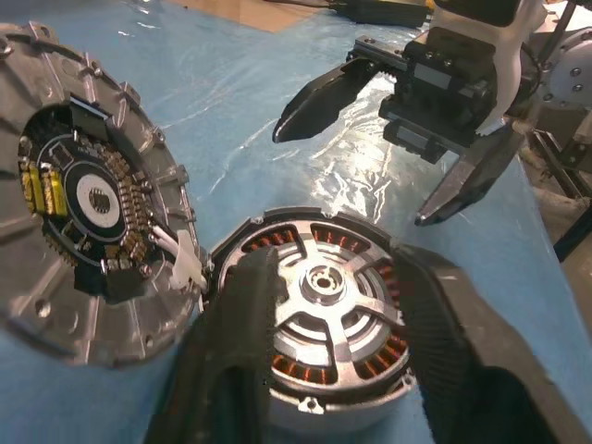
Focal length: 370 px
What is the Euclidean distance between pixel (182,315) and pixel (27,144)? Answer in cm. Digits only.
6.5
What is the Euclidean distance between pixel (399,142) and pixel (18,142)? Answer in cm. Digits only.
18.2
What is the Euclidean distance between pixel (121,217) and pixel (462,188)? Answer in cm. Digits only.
13.2
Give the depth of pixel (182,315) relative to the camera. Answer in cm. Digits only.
12.0
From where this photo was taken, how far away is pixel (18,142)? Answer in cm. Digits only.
8.2
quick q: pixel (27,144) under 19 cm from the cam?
yep
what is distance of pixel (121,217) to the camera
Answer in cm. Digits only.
11.5
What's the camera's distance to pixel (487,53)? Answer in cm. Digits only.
17.0
